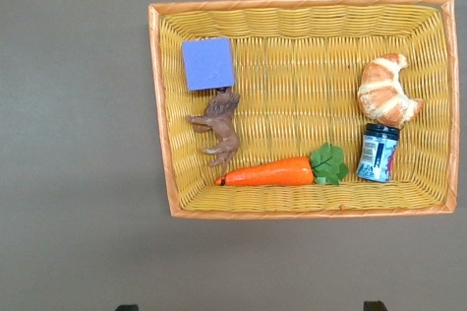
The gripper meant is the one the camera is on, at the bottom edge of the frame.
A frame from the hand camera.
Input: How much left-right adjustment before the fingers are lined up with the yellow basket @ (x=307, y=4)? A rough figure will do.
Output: Something like 5 centimetres to the right.
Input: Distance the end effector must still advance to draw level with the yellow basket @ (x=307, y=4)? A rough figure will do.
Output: Close to 34 centimetres.
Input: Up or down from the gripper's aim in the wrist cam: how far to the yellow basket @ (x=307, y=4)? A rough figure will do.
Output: Offset is 23 centimetres up.
